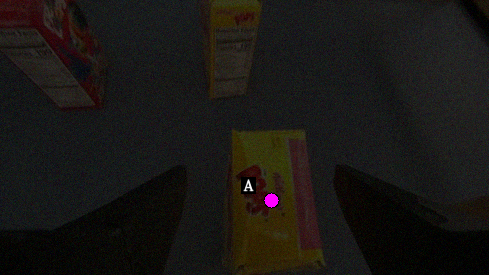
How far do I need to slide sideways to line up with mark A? Right: 0.3 cm.
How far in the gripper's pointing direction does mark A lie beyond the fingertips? 0.6 cm.
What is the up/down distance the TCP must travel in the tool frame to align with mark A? Down: 1.5 cm.
